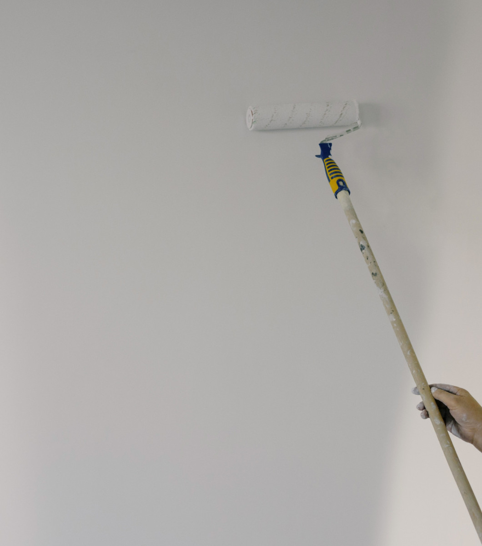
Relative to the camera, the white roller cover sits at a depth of 1.57 m.
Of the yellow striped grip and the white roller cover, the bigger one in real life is the white roller cover.
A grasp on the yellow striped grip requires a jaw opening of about 0.03 m.
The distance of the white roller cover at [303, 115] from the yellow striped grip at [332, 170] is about 0.16 m.
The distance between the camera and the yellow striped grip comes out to 1.49 m.
